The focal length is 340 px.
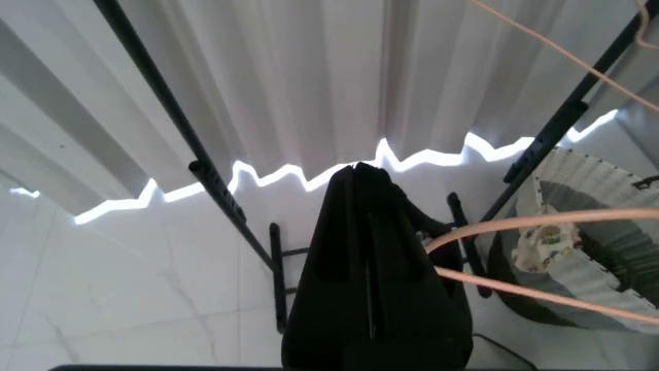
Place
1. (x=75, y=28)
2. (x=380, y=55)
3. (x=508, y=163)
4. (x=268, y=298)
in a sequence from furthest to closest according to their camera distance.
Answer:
(x=508, y=163), (x=268, y=298), (x=380, y=55), (x=75, y=28)

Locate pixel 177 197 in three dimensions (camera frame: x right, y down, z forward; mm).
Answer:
(-613, 41, 1362)

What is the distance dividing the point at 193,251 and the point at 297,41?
0.847 metres

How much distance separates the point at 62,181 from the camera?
3.961 feet

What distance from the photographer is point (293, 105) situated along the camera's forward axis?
1.095 meters

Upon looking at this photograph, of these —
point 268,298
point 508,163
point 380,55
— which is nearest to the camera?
point 380,55

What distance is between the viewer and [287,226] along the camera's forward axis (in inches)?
51.36

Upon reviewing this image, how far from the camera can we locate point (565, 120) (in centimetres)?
64.0

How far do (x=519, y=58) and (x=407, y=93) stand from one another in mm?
367

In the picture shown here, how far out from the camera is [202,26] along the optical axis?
851 millimetres

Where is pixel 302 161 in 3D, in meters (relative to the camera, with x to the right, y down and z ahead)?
(-0.098, -0.100, 1.290)

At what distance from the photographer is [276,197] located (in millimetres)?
1357

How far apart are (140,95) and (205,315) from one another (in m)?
0.751

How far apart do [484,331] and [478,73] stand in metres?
0.837

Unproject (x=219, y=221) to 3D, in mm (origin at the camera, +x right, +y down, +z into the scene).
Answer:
(-424, 133, 1316)

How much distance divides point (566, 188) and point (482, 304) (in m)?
0.461

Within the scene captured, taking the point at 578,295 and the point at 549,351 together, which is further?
the point at 549,351

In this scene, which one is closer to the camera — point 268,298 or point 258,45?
point 258,45

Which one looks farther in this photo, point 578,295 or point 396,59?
point 396,59

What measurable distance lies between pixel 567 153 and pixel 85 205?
5.535 ft

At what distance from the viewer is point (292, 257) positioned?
1.245 metres

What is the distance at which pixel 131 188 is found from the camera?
1302 mm

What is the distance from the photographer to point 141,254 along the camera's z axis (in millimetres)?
1265
